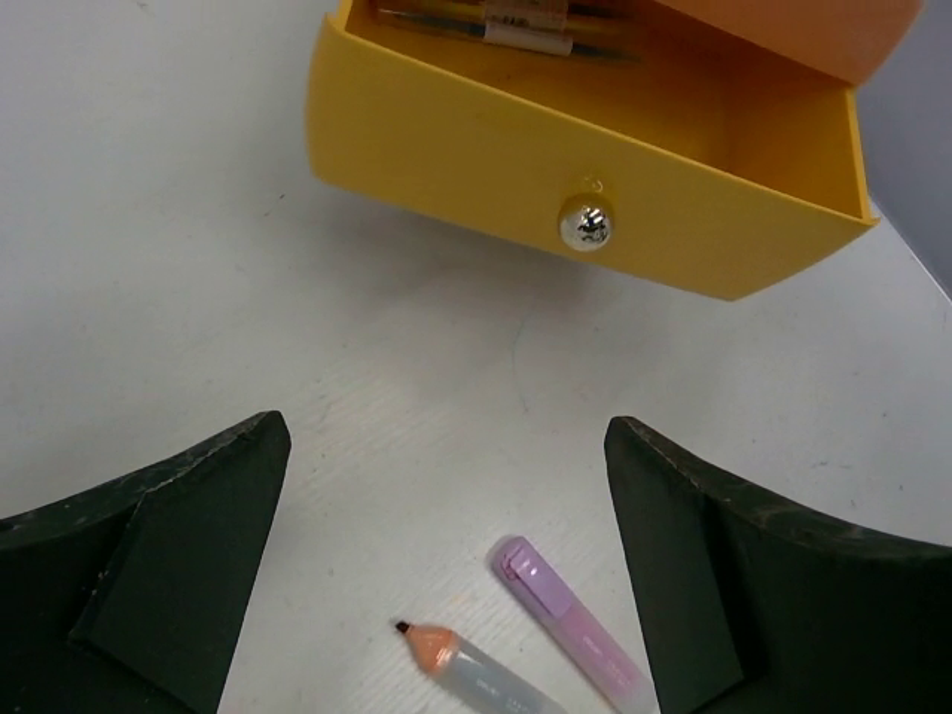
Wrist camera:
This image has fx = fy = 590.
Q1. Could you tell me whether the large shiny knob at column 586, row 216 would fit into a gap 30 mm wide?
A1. yes

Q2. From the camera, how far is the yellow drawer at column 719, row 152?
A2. approximately 31 cm

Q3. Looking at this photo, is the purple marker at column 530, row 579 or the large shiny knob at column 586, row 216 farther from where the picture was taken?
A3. the purple marker

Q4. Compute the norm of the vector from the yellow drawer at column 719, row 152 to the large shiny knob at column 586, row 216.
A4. approximately 14 cm

